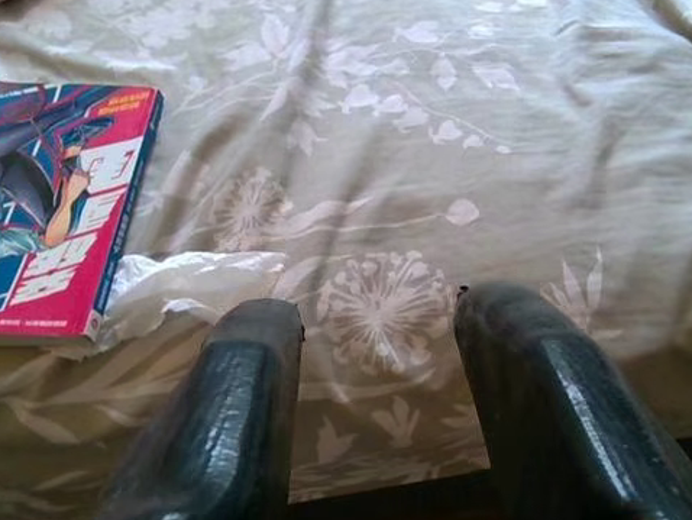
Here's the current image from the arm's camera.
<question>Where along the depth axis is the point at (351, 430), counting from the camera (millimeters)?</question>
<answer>about 373 mm</answer>
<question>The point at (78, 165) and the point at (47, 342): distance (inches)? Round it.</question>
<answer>about 5 in</answer>
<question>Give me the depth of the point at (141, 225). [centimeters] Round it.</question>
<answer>about 38 cm</answer>
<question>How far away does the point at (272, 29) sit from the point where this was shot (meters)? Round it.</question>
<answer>about 0.49 m</answer>
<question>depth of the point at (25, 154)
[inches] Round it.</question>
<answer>about 16 in</answer>
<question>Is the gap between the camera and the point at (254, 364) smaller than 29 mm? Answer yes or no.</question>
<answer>no</answer>
